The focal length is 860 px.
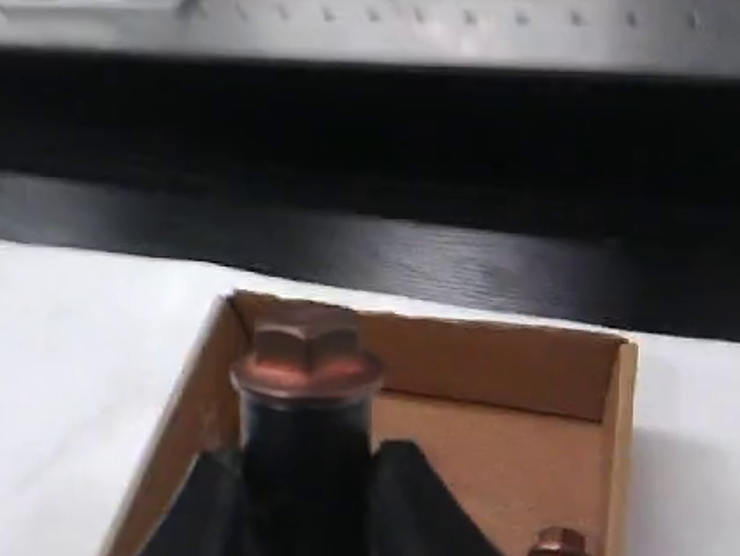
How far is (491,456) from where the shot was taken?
385mm

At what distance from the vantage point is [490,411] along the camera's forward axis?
1.326 ft

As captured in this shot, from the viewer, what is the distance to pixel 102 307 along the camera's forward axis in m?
0.534

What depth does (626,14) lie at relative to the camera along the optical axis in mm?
567

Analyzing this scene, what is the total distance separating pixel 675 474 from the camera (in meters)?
0.366

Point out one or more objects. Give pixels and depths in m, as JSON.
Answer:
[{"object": "black sleeve", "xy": [304, 474], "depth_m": 0.108}, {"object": "cardboard box", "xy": [479, 358], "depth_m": 0.390}]

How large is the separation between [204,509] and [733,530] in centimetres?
29.3

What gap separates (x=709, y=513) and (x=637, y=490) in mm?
27

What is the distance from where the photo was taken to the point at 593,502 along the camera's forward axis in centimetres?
36.1

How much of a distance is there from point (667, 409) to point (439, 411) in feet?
0.326

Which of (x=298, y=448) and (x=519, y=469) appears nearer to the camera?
(x=298, y=448)

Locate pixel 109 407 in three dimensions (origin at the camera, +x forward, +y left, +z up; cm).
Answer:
(46.1, 14.2, -7.1)

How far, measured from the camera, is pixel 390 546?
4.27 inches

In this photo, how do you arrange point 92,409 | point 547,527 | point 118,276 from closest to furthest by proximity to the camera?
point 547,527 → point 92,409 → point 118,276

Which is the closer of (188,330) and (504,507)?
(504,507)

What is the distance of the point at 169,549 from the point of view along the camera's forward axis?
95mm

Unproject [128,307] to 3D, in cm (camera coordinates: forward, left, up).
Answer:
(52.9, 15.1, -1.9)

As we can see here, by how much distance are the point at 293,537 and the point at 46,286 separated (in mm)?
500
